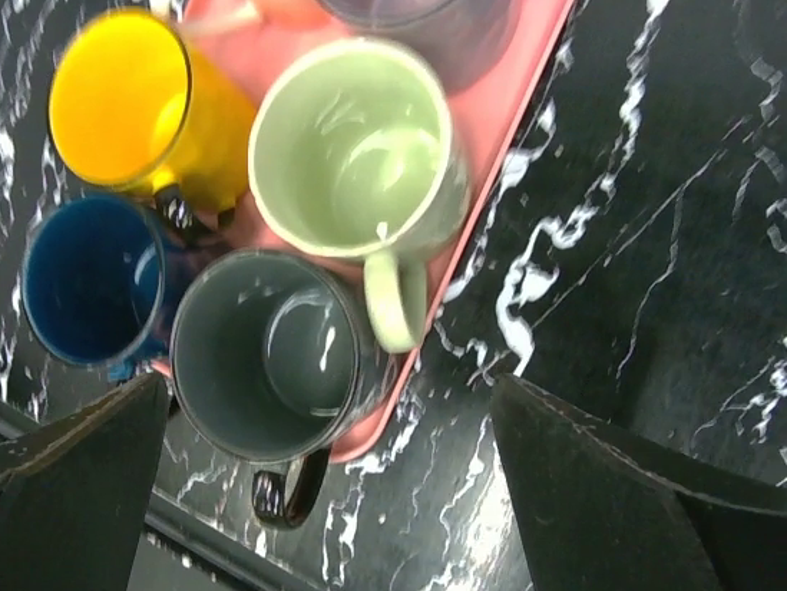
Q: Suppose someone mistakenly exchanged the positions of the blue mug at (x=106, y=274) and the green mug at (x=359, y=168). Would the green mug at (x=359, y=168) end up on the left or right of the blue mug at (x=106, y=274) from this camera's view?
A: left
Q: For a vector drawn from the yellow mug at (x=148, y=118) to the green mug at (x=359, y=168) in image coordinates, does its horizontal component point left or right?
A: right
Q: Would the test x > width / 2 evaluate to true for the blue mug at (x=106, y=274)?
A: no
